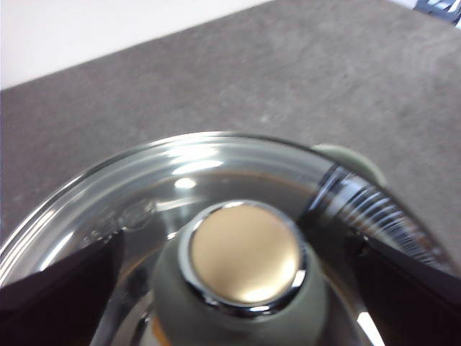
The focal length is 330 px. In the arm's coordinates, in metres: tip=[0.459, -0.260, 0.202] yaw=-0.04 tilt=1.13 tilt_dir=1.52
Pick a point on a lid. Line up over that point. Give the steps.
Lid: at (180, 169)
Spot straight below the gripper: (235, 239)
Error right in the picture ≈ -0.036 m
Error up in the picture ≈ 0.085 m
Picture right, in the arm's axes = (cos(yaw), sin(yaw)) = (cos(-0.04), sin(-0.04)) = (0.999, -0.040)
Picture up, in the arm's axes = (-sin(yaw), cos(yaw)) = (0.040, 0.999)
Move = error right × picture right + error up × picture up = -0.036 × (0.999, -0.040) + 0.085 × (0.040, 0.999) = (-0.033, 0.086) m
New position = tip + move = (0.459, -0.260) + (-0.033, 0.086) = (0.426, -0.174) m
Distance to move = √((-0.033)² + 0.086²) = 0.092 m
Lined up already (within 0.02 m)? 0.092 ≥ 0.02, so no
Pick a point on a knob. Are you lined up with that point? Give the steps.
Knob: at (243, 254)
Spot straight below the gripper: (235, 239)
Error right in the picture ≈ 0.002 m
Error up in the picture ≈ -0.011 m
Picture right, in the arm's axes = (cos(yaw), sin(yaw)) = (cos(-0.04), sin(-0.04)) = (0.999, -0.040)
Picture up, in the arm's axes = (-sin(yaw), cos(yaw)) = (0.040, 0.999)
Move = error right × picture right + error up × picture up = 0.002 × (0.999, -0.040) + (-0.011) × (0.040, 0.999) = (0.002, -0.011) m
New position = tip + move = (0.459, -0.260) + (0.002, -0.011) = (0.461, -0.271) m
Distance to move = √(0.002² + (-0.011)²) = 0.011 m
Lined up (within 0.02 m)? 0.011 < 0.02, so yes
